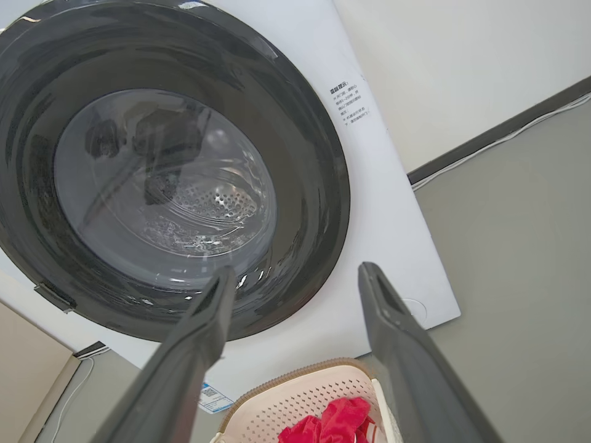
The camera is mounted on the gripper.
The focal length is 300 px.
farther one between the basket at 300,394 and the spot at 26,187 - the basket at 300,394
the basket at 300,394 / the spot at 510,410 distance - 307 mm
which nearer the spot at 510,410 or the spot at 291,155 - the spot at 291,155
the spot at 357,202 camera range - 403 mm
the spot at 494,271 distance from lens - 579 mm
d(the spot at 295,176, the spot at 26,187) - 343 mm
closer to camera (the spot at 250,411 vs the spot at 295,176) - the spot at 295,176
